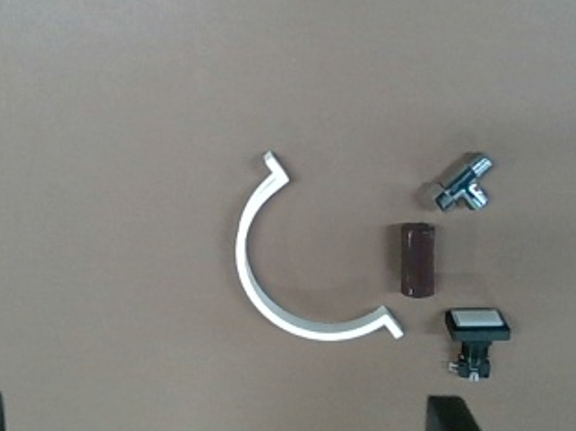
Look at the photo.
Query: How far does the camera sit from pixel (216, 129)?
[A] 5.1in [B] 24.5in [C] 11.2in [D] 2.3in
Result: B
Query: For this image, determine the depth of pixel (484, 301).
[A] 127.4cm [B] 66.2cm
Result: B
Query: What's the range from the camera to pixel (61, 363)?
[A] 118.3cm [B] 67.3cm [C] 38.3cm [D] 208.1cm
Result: B
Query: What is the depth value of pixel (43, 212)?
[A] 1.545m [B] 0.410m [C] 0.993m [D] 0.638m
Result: D
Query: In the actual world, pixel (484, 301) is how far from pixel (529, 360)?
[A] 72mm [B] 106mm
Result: A
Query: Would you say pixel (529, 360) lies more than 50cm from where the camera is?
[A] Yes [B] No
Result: A
